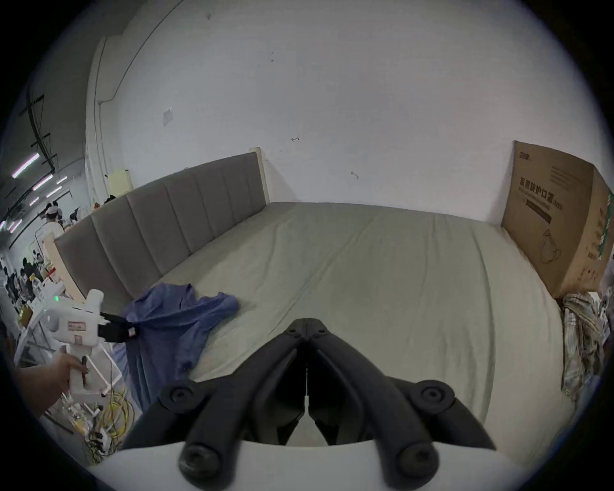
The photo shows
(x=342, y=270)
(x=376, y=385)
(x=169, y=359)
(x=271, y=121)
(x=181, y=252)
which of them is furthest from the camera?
(x=271, y=121)

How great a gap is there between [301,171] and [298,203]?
7.80 inches

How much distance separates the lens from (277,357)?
0.236 ft

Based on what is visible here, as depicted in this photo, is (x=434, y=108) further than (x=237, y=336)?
Yes

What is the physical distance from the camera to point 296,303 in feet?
1.389

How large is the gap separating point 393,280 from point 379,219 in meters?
0.402

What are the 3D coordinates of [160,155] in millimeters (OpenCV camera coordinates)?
(-1689, -1038, 1473)

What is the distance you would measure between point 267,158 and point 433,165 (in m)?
0.967

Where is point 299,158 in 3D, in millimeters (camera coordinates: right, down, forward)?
(-43, -510, 986)

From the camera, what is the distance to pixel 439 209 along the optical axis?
2.635ft

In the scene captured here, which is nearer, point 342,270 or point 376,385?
point 376,385

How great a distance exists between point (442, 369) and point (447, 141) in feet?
3.092

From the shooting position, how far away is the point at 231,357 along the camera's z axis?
0.303 metres

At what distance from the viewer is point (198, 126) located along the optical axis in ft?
3.610

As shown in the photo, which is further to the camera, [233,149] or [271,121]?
[233,149]

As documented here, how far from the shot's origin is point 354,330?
13.42 inches

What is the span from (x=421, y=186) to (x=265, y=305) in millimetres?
909

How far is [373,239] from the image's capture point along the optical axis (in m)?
0.631

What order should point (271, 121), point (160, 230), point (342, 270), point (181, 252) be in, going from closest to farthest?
1. point (342, 270)
2. point (160, 230)
3. point (181, 252)
4. point (271, 121)

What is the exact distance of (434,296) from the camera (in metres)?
0.374

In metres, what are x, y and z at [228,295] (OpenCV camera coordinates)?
(-0.211, 0.133, 0.447)

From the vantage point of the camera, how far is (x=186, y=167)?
1.397m

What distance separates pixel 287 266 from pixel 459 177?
0.945 meters
